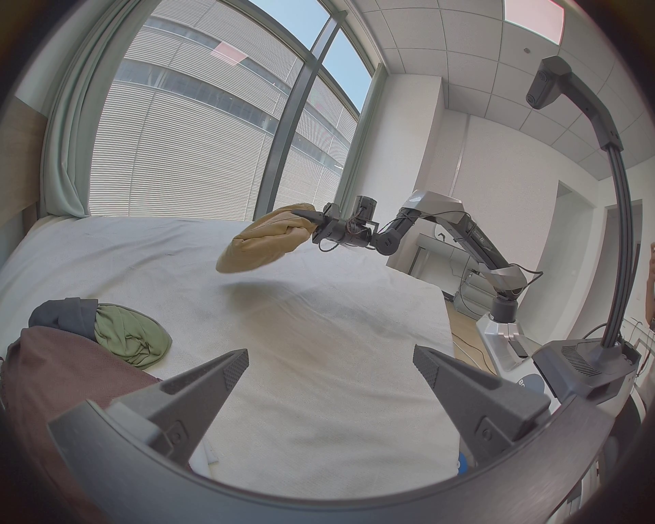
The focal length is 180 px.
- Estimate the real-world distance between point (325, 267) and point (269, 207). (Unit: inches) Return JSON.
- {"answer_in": 37.8}
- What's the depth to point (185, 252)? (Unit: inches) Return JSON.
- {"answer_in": 19.7}
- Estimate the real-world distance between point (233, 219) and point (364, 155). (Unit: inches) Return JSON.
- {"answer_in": 69.2}
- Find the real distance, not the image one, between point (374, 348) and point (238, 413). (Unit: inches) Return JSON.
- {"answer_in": 12.1}
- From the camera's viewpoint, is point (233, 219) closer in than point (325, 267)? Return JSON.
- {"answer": false}
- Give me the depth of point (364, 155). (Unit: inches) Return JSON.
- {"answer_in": 80.2}
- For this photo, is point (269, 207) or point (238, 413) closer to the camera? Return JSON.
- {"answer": "point (238, 413)"}
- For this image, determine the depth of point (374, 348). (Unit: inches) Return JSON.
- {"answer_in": 14.9}
